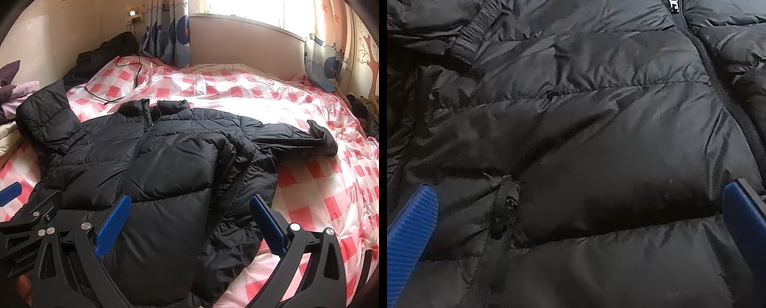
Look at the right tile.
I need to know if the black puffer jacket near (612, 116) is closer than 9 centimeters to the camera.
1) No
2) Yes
1)
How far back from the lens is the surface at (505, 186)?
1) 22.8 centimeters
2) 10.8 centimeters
1)
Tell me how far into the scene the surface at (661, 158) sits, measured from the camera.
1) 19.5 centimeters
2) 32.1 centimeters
1)
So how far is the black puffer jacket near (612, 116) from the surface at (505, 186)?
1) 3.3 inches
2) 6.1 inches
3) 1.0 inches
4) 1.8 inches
1)
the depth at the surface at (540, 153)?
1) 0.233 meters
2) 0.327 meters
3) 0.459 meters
1)
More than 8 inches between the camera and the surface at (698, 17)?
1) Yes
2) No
1)
